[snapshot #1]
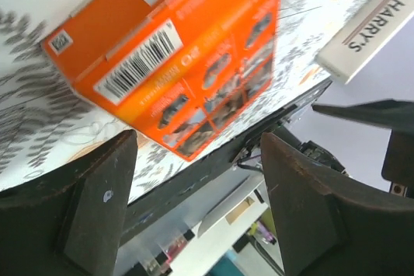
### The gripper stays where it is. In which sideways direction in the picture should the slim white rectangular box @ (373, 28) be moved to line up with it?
left

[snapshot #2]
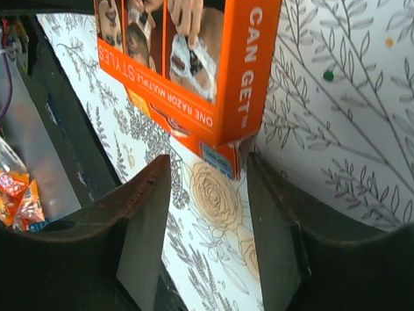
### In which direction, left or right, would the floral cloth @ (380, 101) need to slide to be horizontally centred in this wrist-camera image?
left

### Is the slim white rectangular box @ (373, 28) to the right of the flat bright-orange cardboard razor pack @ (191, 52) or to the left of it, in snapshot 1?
right

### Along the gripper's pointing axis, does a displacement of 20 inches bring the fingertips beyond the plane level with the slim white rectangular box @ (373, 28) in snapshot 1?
yes

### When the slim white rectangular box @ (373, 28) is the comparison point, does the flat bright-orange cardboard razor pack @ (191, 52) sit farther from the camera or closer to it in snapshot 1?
closer

